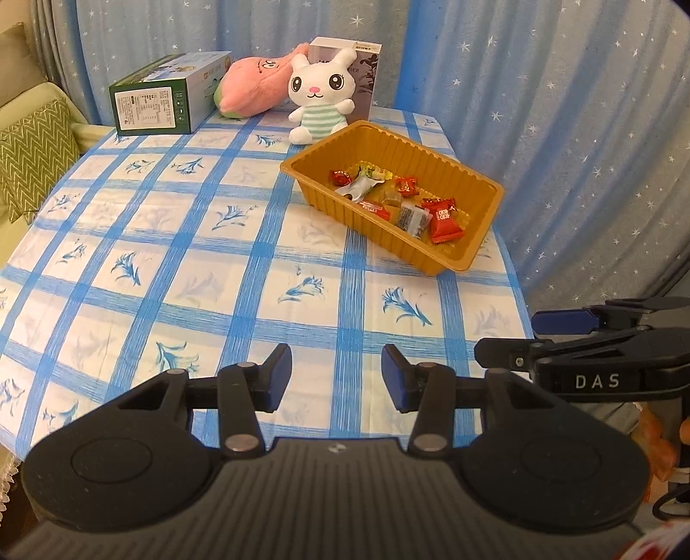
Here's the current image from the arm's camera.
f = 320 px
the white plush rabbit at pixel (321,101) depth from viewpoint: 50.9 cm.
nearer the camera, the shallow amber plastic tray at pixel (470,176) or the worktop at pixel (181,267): The worktop.
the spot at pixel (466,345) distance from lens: 34.3 cm.
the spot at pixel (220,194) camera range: 46.1 cm.
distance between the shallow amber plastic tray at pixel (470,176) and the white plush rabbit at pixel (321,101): 28.3 cm.
